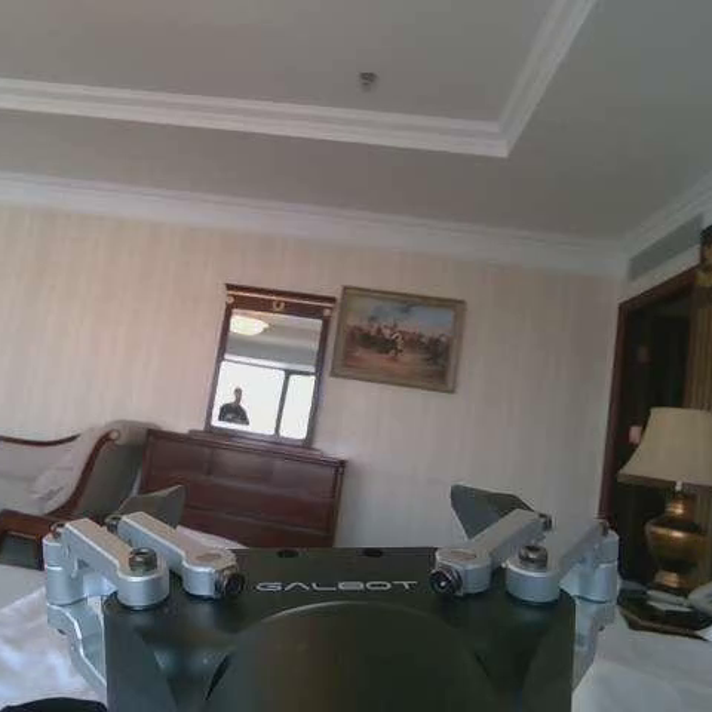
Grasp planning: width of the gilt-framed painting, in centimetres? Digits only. 77
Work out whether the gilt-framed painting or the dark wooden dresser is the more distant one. gilt-framed painting
